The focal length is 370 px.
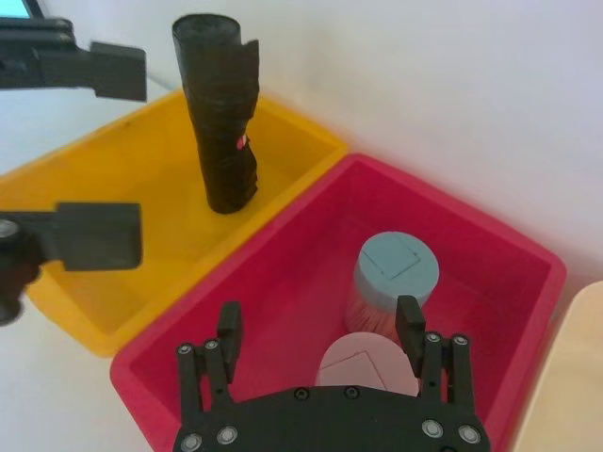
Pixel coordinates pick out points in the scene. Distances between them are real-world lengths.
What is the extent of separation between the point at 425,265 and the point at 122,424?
9.28 inches

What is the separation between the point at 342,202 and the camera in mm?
356

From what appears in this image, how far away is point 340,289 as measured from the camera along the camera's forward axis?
32.9 centimetres

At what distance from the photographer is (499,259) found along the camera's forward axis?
0.963 feet

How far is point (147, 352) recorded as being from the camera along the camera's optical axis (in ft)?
0.731

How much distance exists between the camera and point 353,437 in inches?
3.77

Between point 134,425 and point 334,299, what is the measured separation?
0.576 ft

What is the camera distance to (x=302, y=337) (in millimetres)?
301

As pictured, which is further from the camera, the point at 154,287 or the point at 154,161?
the point at 154,161

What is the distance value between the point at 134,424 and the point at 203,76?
24.8 centimetres

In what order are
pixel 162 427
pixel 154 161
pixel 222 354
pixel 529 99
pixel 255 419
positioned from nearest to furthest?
pixel 255 419 < pixel 222 354 < pixel 162 427 < pixel 529 99 < pixel 154 161

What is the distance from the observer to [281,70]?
1.219 ft

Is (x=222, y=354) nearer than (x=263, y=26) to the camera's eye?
Yes

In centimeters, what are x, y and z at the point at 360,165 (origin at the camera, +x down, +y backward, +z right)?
(-5.5, -33.8, 5.2)

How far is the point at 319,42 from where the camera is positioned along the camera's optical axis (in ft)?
1.056

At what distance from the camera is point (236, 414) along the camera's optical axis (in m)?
0.108

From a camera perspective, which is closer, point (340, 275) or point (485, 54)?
point (485, 54)

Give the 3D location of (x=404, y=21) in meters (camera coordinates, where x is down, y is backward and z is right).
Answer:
(-0.146, -0.261, 0.072)

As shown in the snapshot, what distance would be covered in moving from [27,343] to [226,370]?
239 millimetres

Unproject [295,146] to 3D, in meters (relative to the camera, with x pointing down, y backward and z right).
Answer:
(-0.083, -0.385, -0.008)

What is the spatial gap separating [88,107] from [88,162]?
7.37 inches

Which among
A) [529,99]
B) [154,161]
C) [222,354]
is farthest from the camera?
[154,161]

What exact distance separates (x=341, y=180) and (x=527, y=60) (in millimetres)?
163
